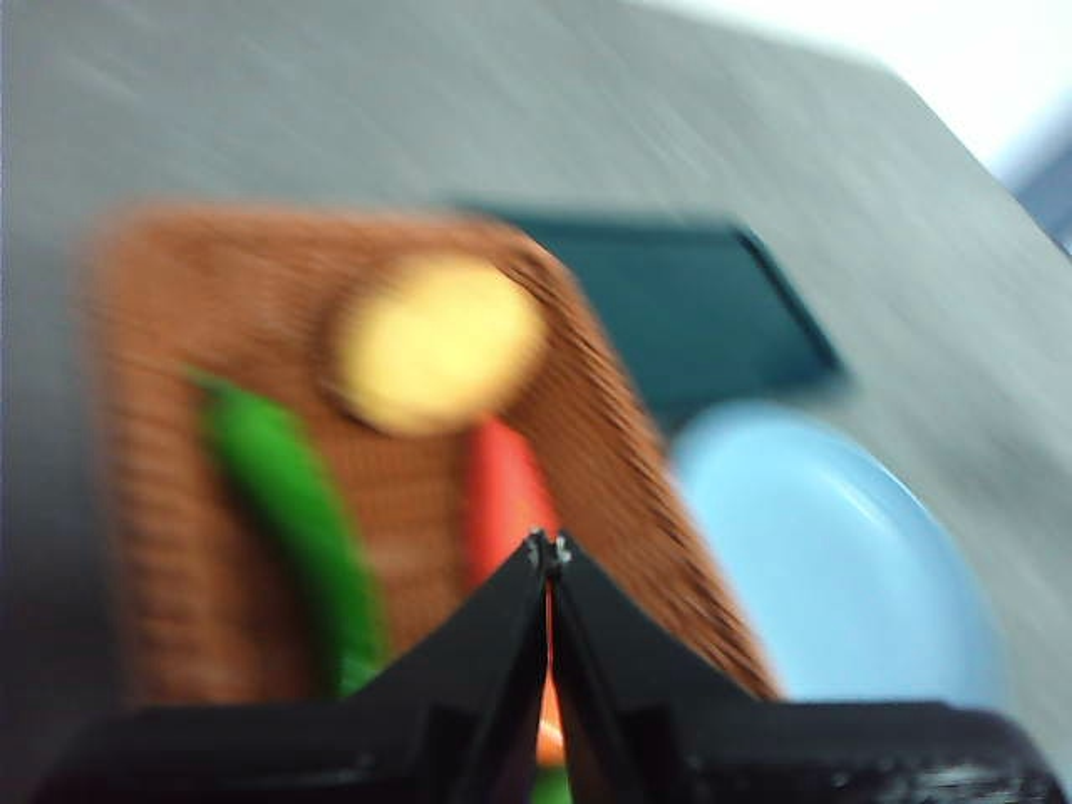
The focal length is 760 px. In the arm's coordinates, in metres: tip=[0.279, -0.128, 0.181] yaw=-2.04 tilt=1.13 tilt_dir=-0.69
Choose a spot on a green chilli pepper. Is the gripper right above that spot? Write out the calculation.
Green chilli pepper: at (258, 443)
Going straight down, the gripper lands at: (332, 800)
Gap right in the picture ≈ -0.054 m
Gap up in the picture ≈ 0.098 m
Picture right, in the arm's axes = (cos(yaw), sin(yaw)) = (cos(-2.04), sin(-2.04)) = (-0.452, -0.892)
Picture up, in the arm's axes = (-sin(yaw), cos(yaw)) = (0.892, -0.452)
Move = gap right × picture right + gap up × picture up = -0.054 × (-0.452, -0.892) + 0.098 × (0.892, -0.452) = (0.112, 0.004) m
New position = tip + move = (0.279, -0.128) + (0.112, 0.004) = (0.391, -0.124) m
Distance to move = √(0.112² + 0.004²) = 0.112 m
Lined up (within 0.02 m)? 0.112 ≥ 0.02, so no
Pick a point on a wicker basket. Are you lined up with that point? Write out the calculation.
Wicker basket: at (228, 292)
Going straight down, the gripper lands at: (332, 800)
Gap right in the picture ≈ -0.082 m
Gap up in the picture ≈ 0.168 m
Picture right, in the arm's axes = (cos(yaw), sin(yaw)) = (cos(-2.04), sin(-2.04)) = (-0.452, -0.892)
Picture up, in the arm's axes = (-sin(yaw), cos(yaw)) = (0.892, -0.452)
Move = gap right × picture right + gap up × picture up = -0.082 × (-0.452, -0.892) + 0.168 × (0.892, -0.452) = (0.187, -0.003) m
New position = tip + move = (0.279, -0.128) + (0.187, -0.003) = (0.466, -0.131) m
Distance to move = √(0.187² + (-0.003)²) = 0.187 m
Lined up (within 0.02 m)? 0.187 ≥ 0.02, so no
